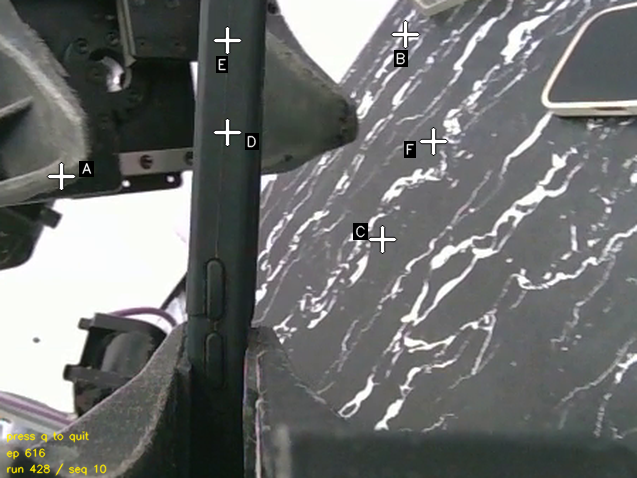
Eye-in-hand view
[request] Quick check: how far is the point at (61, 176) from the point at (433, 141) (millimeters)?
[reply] 399
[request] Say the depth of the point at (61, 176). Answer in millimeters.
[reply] 158
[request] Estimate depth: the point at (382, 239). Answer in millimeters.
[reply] 504
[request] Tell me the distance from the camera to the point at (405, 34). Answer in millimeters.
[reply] 659
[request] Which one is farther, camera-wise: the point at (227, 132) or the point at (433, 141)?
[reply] point at (433, 141)
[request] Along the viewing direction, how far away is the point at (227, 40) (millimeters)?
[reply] 107
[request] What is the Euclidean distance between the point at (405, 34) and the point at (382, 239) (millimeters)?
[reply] 265
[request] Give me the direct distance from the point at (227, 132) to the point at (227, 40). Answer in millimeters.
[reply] 16
